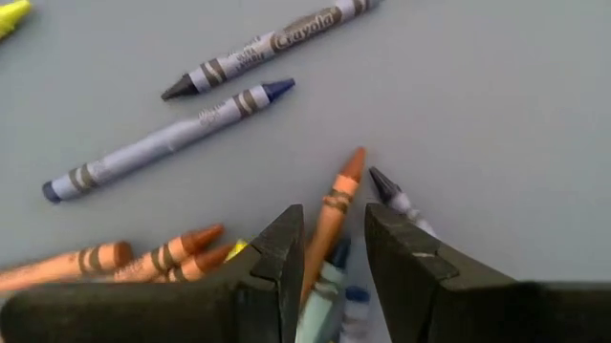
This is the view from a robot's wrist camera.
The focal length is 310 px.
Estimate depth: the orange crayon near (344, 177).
11.0 cm

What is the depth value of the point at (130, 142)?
11.2 cm

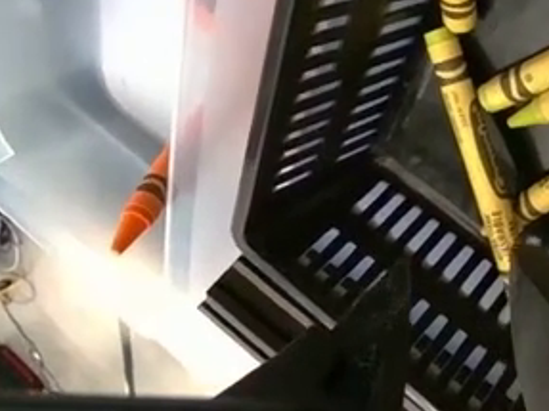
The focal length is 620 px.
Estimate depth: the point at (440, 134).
17.8 cm

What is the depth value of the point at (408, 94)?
17.7 cm

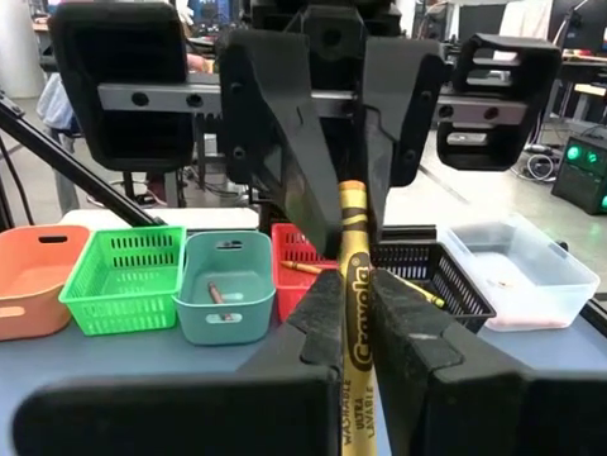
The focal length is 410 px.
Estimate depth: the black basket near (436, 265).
53.1 cm

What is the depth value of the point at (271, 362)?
6.1 cm

